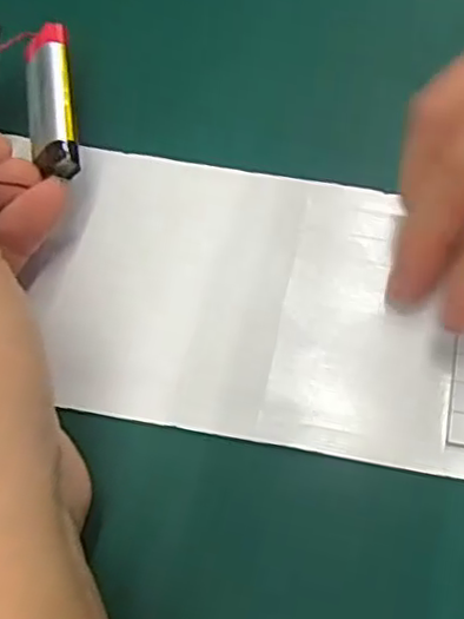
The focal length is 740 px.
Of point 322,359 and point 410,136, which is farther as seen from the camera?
point 322,359

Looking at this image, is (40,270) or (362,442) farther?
(40,270)

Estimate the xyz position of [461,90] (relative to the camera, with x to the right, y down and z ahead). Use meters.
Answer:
(0.058, -0.055, 0.176)

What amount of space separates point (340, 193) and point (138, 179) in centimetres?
6.3

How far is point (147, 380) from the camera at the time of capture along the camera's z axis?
8.15 inches

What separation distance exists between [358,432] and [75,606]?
3.18 inches

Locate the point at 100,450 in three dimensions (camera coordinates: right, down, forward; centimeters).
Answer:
(-3.2, 3.5, 20.2)

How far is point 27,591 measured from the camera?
142 mm

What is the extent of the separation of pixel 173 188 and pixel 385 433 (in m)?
0.097

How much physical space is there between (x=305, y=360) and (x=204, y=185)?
0.206ft

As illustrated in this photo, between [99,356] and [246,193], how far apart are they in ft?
0.208

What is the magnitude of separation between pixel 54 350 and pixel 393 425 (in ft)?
0.307

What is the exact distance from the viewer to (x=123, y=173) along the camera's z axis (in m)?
0.233

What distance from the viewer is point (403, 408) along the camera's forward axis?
0.200 meters

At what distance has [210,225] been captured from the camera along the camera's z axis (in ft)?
0.727

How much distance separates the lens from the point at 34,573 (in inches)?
5.69

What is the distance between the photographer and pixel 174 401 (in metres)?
0.204

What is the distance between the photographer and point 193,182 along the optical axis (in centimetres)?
22.9

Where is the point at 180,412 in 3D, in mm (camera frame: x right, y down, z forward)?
(-12, 26, 202)

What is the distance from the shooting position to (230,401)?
20.3 centimetres
